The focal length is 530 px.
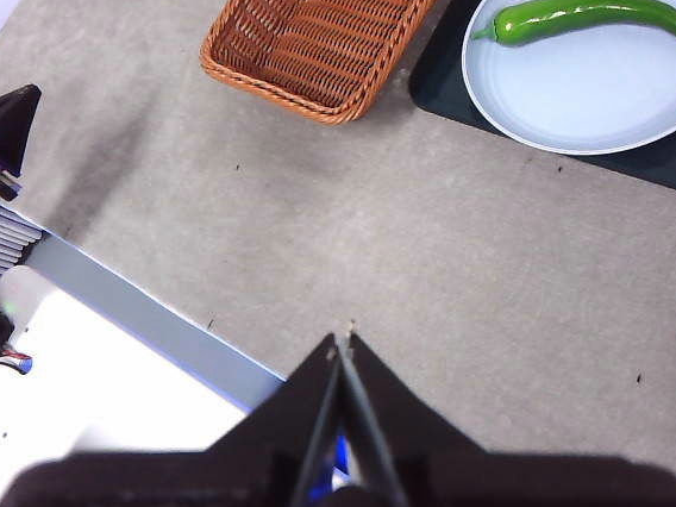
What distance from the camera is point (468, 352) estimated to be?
0.410 meters

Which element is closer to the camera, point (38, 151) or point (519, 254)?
point (519, 254)

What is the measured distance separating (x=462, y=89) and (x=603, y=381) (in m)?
0.264

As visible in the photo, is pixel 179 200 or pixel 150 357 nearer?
pixel 150 357

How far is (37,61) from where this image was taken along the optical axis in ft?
2.318

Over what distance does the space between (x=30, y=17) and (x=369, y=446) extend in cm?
86.1

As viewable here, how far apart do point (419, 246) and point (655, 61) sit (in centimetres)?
23.3

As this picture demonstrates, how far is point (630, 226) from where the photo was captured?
39.6 cm

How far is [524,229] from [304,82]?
0.831 feet

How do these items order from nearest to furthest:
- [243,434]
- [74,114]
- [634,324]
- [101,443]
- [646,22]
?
[243,434] → [634,324] → [646,22] → [101,443] → [74,114]

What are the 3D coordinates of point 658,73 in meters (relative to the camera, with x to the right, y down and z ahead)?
(0.249, -0.140, 0.414)

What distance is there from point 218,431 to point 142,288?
6.39 inches

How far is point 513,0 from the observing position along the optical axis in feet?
1.515

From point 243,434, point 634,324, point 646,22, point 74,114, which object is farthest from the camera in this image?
point 74,114

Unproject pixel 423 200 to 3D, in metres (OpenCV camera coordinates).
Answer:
(0.073, -0.046, 0.459)

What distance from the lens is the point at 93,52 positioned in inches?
26.43

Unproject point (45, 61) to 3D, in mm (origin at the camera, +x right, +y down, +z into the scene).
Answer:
(-380, -251, 700)

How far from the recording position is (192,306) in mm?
510

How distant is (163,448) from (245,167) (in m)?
0.273

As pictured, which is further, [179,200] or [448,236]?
[179,200]

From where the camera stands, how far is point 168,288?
20.67 inches

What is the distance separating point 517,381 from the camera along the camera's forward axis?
39.2 cm

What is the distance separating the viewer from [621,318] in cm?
38.0
